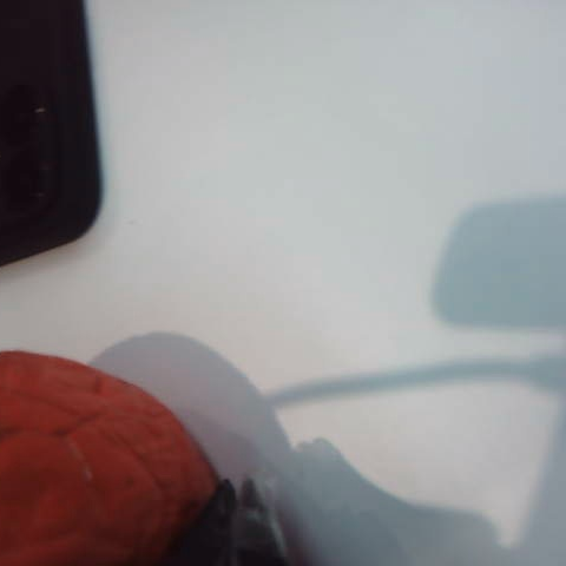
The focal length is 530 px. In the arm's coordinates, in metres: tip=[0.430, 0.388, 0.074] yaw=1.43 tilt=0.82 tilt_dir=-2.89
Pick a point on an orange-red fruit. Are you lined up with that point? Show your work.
Orange-red fruit: at (44, 462)
Where the gripper would land if lowered straight down: (286, 474)
Gap right in the image ≈ -0.019 m
Gap up in the image ≈ 0.006 m
Image right, in the arm's axes = (cos(yaw), sin(yaw)) = (cos(1.43), sin(1.43)) = (0.140, 0.990)
Image up, in the arm's axes = (-sin(yaw), cos(yaw)) = (-0.990, 0.140)
Move = gap right × image right + gap up × image up = -0.019 × (0.140, 0.990) + 0.006 × (-0.990, 0.140) = (-0.009, -0.018) m
Goal = tip + move = (0.430, 0.388) + (-0.009, -0.018) = (0.421, 0.370) m
Length of the move = √((-0.009)² + (-0.018)²) = 0.02012 m
Lined up (within 0.02 m)? 0.02012 ≥ 0.02, so no
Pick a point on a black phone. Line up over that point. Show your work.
Black phone: at (5, 185)
Where the gripper would land if lowered straight down: (286, 474)
Gap right in the image ≈ -0.080 m
Gap up in the image ≈ 0.071 m
Image right, in the arm's axes = (cos(yaw), sin(yaw)) = (cos(1.43), sin(1.43)) = (0.140, 0.990)
Image up, in the arm's axes = (-sin(yaw), cos(yaw)) = (-0.990, 0.140)
Move = gap right × image right + gap up × image up = -0.080 × (0.140, 0.990) + 0.071 × (-0.990, 0.140) = (-0.081, -0.069) m
Goal = tip + move = (0.430, 0.388) + (-0.081, -0.069) = (0.349, 0.319) m
Length of the move = √((-0.081)² + (-0.069)²) = 0.106 m
Already lined up (within 0.02 m)? 0.106 ≥ 0.02, so no
